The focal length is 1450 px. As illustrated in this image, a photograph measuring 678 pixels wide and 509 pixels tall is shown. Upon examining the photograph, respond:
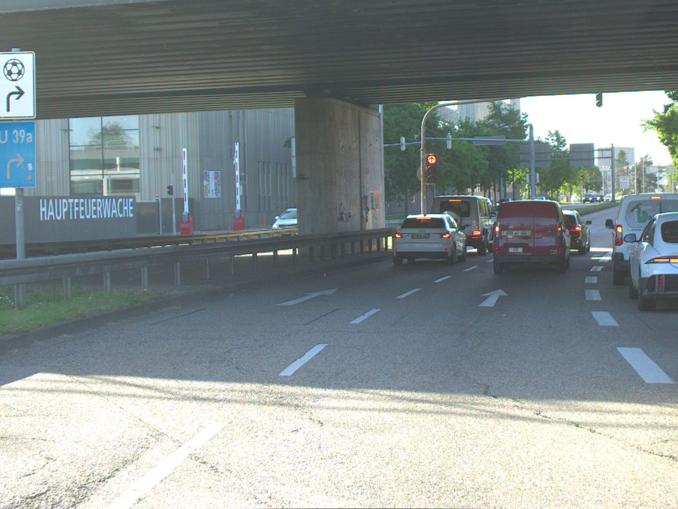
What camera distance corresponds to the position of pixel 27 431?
927cm

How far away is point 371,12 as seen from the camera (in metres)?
27.3

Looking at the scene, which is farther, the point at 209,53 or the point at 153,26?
the point at 209,53

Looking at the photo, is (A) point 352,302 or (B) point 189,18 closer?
(A) point 352,302

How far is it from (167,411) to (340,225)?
33.1 metres

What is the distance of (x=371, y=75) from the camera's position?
1711 inches

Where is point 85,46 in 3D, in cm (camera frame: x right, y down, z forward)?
(-560, -455, 3214)

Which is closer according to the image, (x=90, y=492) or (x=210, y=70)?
(x=90, y=492)

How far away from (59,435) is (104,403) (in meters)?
1.50

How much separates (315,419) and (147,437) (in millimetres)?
1228

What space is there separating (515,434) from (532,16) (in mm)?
20031

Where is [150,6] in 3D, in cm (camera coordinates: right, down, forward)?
(-334, -435, 2578)

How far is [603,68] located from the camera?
41136mm

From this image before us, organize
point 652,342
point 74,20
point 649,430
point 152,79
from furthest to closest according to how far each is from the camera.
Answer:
point 152,79, point 74,20, point 652,342, point 649,430

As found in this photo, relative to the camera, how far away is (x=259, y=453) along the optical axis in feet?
28.4

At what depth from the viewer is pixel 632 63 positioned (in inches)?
1603

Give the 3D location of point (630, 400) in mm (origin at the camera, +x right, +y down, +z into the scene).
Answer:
(2212, 1097, 10981)

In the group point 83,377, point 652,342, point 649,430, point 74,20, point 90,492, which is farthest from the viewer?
point 74,20

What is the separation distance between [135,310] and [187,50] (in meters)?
14.7

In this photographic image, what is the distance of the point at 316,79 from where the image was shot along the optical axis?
44.1 metres

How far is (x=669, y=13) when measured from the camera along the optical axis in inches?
1115

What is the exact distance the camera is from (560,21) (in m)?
29.2

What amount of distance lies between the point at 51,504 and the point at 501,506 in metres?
2.24
